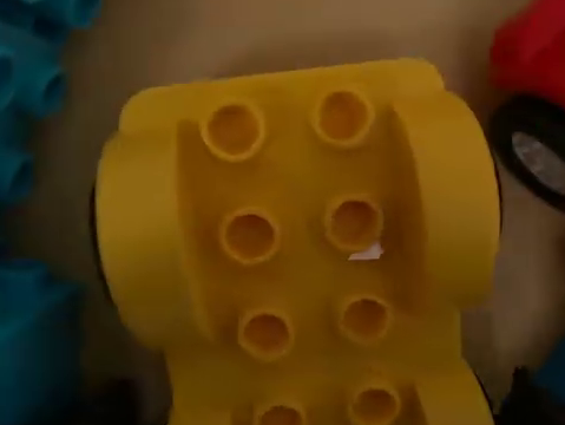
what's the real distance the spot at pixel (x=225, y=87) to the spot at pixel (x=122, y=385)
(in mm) About 60 millimetres.
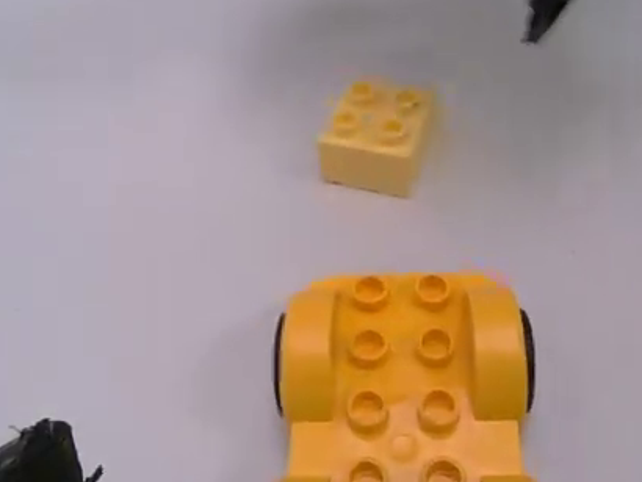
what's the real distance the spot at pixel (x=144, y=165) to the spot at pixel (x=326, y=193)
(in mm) About 70 millimetres.
